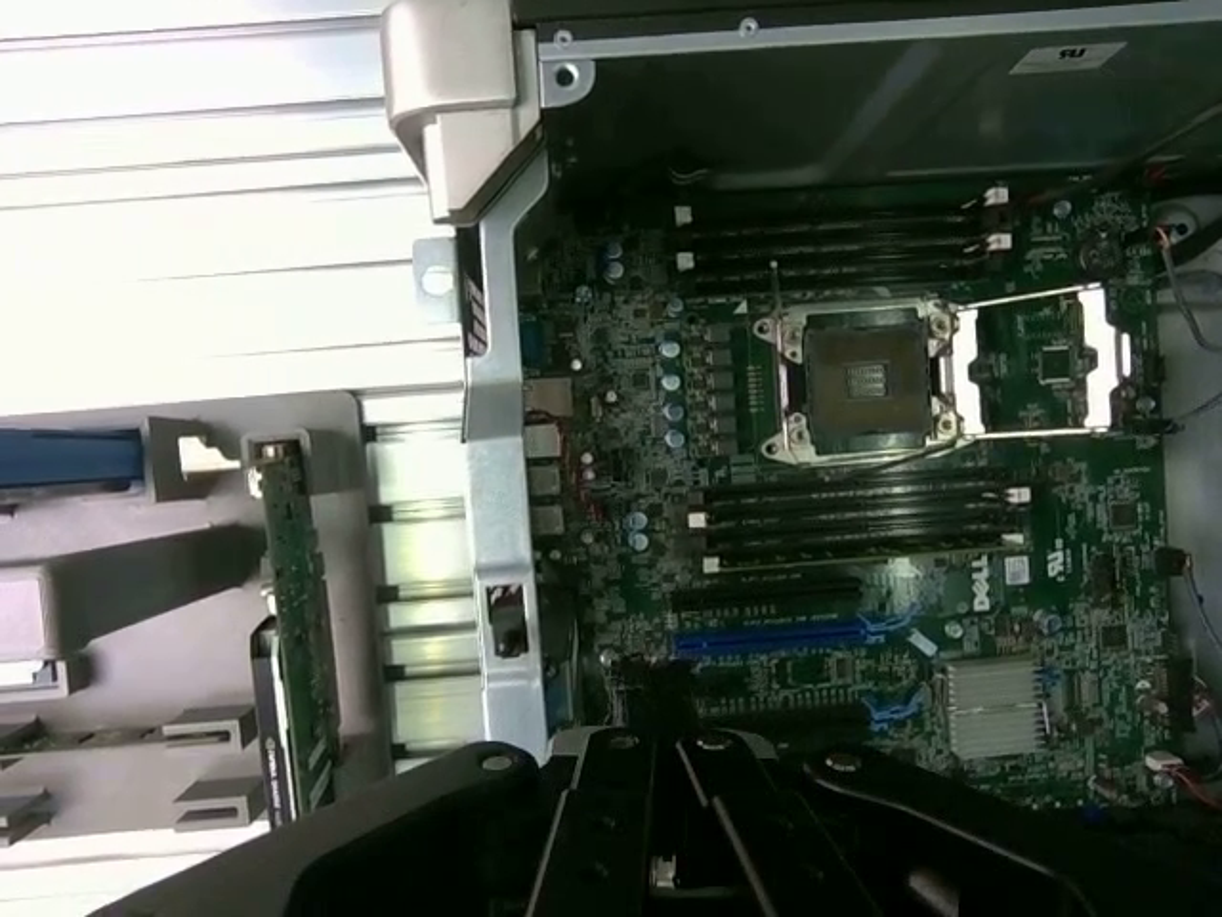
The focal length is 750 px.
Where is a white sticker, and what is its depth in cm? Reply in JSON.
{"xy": [1062, 58], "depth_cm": 24.4}
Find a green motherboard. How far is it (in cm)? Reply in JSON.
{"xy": [948, 602], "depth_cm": 35.7}
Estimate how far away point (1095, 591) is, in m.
0.359
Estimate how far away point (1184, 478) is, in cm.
37.0
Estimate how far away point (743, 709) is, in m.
0.357
